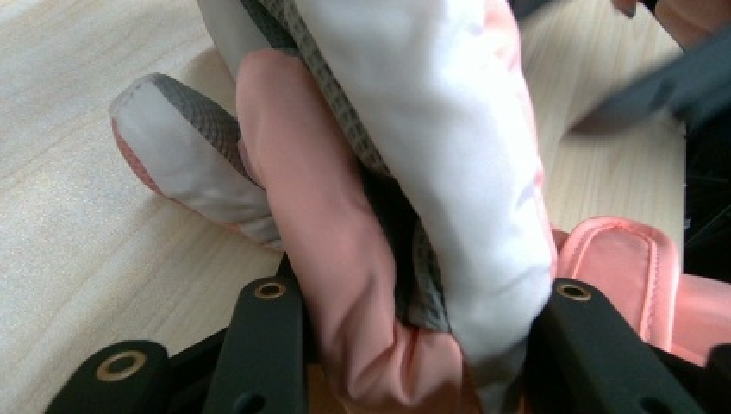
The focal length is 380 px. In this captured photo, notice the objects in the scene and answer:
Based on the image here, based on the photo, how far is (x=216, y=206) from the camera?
0.08 meters

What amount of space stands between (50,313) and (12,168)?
1.44 inches

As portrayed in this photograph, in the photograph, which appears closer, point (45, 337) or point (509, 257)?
point (509, 257)

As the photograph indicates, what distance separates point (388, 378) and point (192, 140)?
0.198 feet

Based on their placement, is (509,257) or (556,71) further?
(556,71)

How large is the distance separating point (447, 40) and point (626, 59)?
0.28 metres

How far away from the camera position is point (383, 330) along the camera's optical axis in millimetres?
66

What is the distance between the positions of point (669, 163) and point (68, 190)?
0.31 m

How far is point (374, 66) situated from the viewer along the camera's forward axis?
52mm

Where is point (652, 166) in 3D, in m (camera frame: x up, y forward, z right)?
(0.025, 0.230, 0.178)

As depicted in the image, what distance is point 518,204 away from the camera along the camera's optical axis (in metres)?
0.06

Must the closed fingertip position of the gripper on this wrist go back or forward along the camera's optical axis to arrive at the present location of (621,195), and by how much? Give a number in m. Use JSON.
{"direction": "forward", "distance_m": 0.091}

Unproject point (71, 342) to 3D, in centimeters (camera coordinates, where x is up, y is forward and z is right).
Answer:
(-3.1, 8.6, -6.8)

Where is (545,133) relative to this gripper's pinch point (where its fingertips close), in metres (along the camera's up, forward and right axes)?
(0.045, 0.076, 0.082)

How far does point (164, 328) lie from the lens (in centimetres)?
9.4

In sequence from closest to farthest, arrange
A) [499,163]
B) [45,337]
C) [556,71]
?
[499,163] < [45,337] < [556,71]

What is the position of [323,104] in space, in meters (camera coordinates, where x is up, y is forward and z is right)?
(0.018, 0.065, -0.007)

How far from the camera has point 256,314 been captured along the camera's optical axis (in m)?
0.07

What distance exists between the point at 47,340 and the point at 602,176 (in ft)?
0.78

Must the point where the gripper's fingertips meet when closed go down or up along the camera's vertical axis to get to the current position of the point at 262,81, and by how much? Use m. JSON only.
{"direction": "up", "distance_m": 0.029}

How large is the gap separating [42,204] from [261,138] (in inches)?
2.61

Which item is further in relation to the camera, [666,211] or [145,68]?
[666,211]

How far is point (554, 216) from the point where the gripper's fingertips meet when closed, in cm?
9.9

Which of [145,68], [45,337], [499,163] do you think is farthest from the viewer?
[145,68]

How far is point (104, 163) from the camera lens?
3.91 inches

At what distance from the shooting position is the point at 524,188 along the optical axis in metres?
0.06

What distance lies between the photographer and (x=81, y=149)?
9.8 cm
